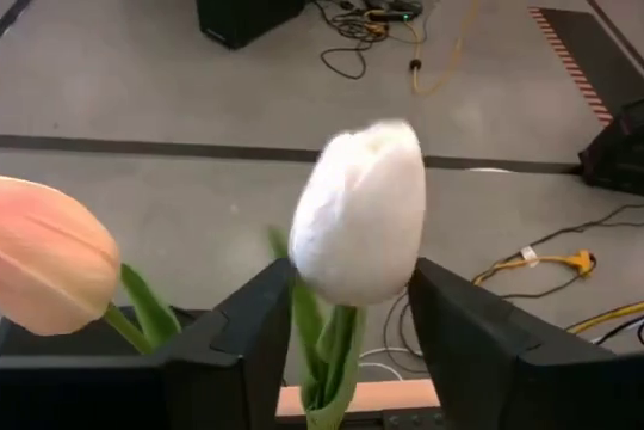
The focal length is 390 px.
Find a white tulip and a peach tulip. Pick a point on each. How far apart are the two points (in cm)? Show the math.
White tulip: at (361, 221), depth: about 9.2 cm
Peach tulip: at (28, 251), depth: about 9.4 cm
Gap in the image plane: about 8.2 cm
Depth gap = 9.4 - 9.2 = 0.2 cm
Total distance = sqrt(gap in the image plane^2 + depth gap^2) = sqrt(8.2^2 + 0.2^2) = 8.2 cm
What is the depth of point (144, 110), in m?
1.717
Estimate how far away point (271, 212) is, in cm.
148.4
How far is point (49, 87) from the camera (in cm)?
173.0
